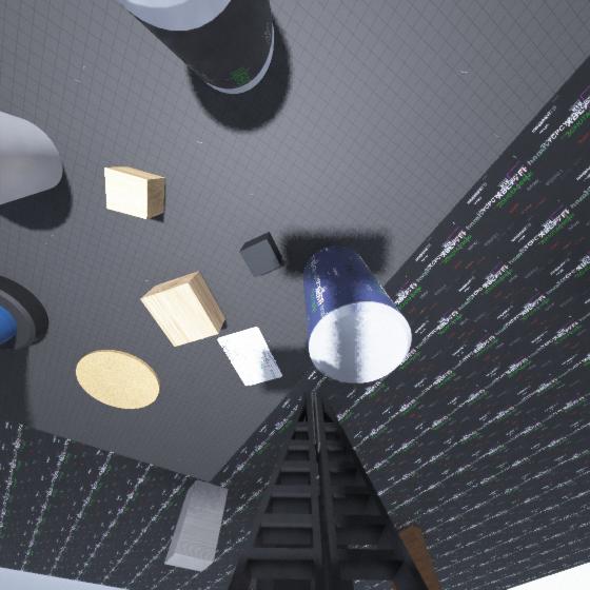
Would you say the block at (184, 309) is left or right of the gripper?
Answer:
Pretty sure it's left.
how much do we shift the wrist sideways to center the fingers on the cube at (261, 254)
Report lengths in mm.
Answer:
39 mm to the left to line up with the cube at (261, 254).
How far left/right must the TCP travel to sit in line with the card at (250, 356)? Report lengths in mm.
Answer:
Around 66 mm to the left.
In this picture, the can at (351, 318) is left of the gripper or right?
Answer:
Looks like right.
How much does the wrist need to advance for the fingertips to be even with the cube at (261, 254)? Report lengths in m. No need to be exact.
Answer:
I'd say 0.14 m.
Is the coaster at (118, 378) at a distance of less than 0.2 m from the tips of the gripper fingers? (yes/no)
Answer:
No
